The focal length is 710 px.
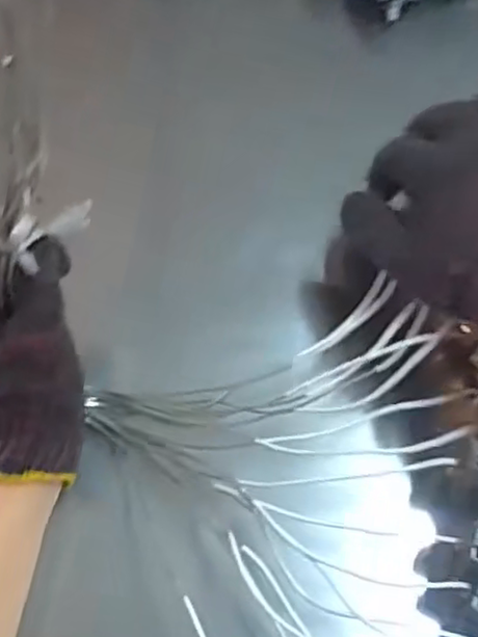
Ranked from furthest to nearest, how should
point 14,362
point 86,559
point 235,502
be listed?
point 86,559
point 235,502
point 14,362

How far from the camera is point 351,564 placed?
0.40 m

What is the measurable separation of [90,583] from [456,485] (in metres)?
0.23

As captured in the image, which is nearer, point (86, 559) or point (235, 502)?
point (235, 502)

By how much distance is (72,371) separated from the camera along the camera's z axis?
35.9cm

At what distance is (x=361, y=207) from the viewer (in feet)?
1.40

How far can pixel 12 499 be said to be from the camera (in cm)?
34.4

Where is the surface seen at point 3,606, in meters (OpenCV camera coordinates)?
(-0.115, 0.140, 0.331)

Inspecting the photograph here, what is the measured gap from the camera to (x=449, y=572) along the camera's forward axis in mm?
379

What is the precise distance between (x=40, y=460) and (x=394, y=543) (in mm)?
202

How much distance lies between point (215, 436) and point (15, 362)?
12.2cm

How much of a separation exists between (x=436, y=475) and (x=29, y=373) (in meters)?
0.23

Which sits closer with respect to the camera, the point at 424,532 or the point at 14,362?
the point at 14,362

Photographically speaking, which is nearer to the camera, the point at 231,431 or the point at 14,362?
the point at 14,362

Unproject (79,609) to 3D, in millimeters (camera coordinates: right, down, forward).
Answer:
(-99, 181, 425)

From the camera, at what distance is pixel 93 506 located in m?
0.43

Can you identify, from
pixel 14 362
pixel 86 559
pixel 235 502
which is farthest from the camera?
pixel 86 559

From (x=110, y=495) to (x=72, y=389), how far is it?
96 mm

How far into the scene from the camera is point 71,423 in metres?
0.36

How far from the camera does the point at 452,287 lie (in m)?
0.36

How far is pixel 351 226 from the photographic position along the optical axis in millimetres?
431

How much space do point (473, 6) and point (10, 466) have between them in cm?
49.1

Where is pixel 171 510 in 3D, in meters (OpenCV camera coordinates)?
(-0.039, 0.111, 0.401)
